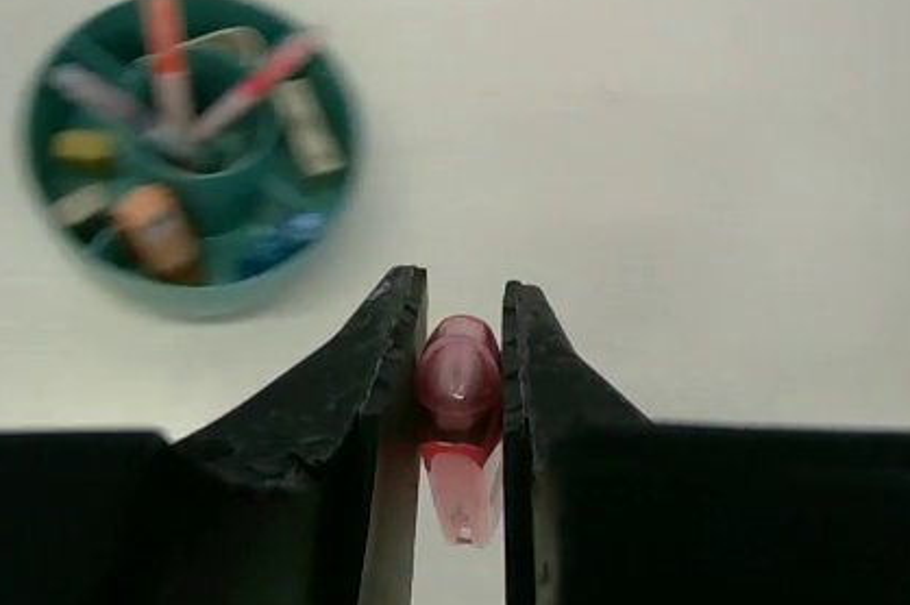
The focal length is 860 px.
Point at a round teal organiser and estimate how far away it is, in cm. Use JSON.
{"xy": [247, 194], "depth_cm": 39.0}
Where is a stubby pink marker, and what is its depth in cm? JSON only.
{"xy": [460, 366], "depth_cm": 11.8}
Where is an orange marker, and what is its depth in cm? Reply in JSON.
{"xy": [164, 25], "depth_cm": 34.6}
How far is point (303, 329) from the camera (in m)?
0.47
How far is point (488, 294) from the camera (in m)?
0.51
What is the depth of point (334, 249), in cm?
48.6
